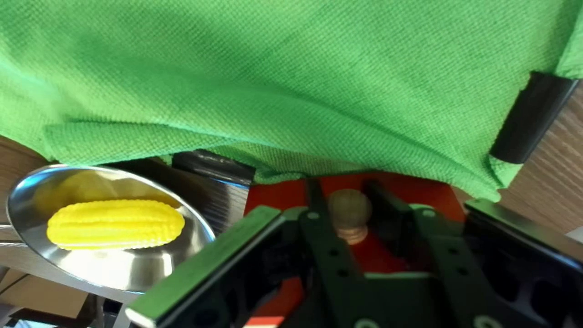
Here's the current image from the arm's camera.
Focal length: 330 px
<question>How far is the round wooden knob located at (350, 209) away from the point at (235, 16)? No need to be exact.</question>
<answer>106 millimetres</answer>
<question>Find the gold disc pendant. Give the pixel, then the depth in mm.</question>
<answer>gold disc pendant not found</answer>
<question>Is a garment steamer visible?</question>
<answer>no</answer>
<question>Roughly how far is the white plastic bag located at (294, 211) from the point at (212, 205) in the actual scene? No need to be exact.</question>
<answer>no white plastic bag in view</answer>
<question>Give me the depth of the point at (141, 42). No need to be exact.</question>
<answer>161 millimetres</answer>
